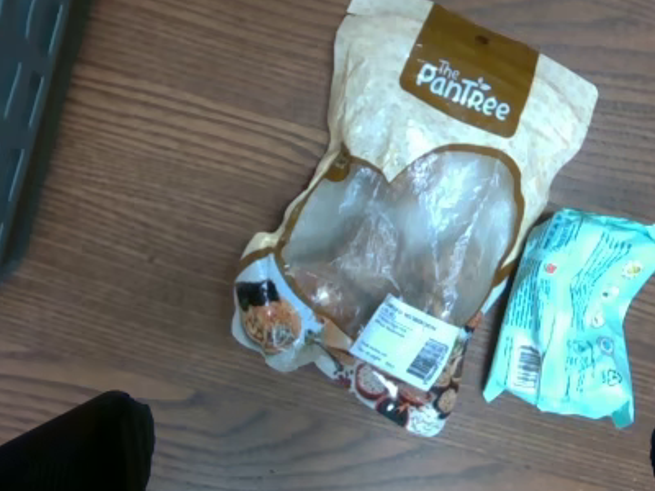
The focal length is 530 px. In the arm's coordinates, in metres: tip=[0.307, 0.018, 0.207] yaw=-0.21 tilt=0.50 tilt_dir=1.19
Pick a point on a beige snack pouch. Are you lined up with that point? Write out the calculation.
Beige snack pouch: at (369, 285)
Going straight down, the gripper lands at: (362, 312)
Error right in the picture ≈ 0.002 m
Error up in the picture ≈ 0.015 m
Picture right, in the arm's axes = (cos(yaw), sin(yaw)) = (cos(-0.21), sin(-0.21)) = (0.978, -0.208)
Picture up, in the arm's axes = (-sin(yaw), cos(yaw)) = (0.208, 0.978)
Move = error right * picture right + error up * picture up = 0.002 * (0.978, -0.208) + 0.015 * (0.208, 0.978) = (0.005, 0.014) m
New position = tip + move = (0.307, 0.018) + (0.005, 0.014) = (0.312, 0.032) m
Distance to move = sqrt(0.005^2 + 0.014^2) = 0.015 m
Lined up (within 0.02 m)? 0.015 < 0.02, so yes
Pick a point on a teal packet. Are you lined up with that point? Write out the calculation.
Teal packet: at (595, 256)
Going straight down, the gripper lands at: (362, 312)
Error right in the picture ≈ 0.123 m
Error up in the picture ≈ 0.030 m
Picture right, in the arm's axes = (cos(yaw), sin(yaw)) = (cos(-0.21), sin(-0.21)) = (0.978, -0.208)
Picture up, in the arm's axes = (-sin(yaw), cos(yaw)) = (0.208, 0.978)
Move = error right * picture right + error up * picture up = 0.123 * (0.978, -0.208) + 0.030 * (0.208, 0.978) = (0.127, 0.004) m
New position = tip + move = (0.307, 0.018) + (0.127, 0.004) = (0.434, 0.022) m
Distance to move = sqrt(0.127^2 + 0.004^2) = 0.127 m
Lined up (within 0.02 m)? 0.127 >= 0.02, so no
